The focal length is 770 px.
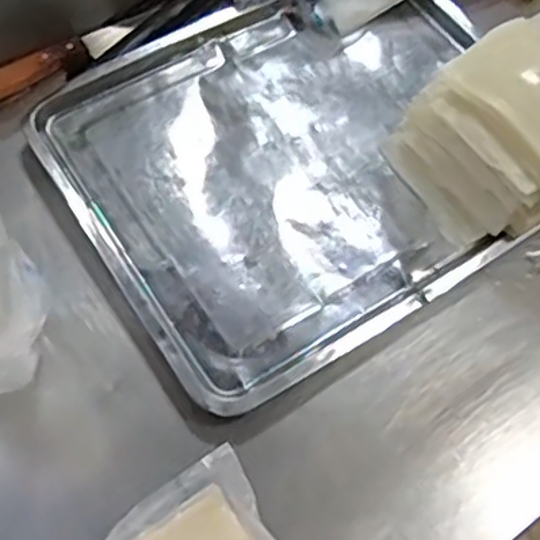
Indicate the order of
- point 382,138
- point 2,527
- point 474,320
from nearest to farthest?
1. point 2,527
2. point 474,320
3. point 382,138

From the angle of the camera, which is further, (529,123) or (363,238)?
(363,238)

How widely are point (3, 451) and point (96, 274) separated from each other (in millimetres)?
172

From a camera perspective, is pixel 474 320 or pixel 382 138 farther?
pixel 382 138

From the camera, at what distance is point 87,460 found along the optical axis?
2.147 feet

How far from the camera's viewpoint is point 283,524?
61.7cm

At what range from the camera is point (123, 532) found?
61.1 centimetres

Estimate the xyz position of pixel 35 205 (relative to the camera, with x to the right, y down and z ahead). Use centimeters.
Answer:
(-23.0, -6.5, 75.9)

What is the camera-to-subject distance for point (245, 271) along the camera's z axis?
721 mm

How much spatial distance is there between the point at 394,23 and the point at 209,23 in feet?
0.722

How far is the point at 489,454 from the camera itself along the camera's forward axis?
2.156 feet

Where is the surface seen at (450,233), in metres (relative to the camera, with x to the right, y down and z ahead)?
(0.177, -0.037, 0.761)

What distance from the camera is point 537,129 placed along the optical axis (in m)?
0.684

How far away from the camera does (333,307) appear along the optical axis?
70.8 centimetres

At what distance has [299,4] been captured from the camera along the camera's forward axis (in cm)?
84.8

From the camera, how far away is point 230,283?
0.714m

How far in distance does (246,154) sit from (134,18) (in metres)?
0.231

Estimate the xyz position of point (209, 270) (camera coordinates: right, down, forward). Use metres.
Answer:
(-0.057, -0.001, 0.719)

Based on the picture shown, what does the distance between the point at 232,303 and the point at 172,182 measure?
0.472 ft

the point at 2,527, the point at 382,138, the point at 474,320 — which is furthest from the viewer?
the point at 382,138

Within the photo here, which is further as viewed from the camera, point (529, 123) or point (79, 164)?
point (79, 164)

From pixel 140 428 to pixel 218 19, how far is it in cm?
47.3

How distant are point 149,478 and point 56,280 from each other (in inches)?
7.95
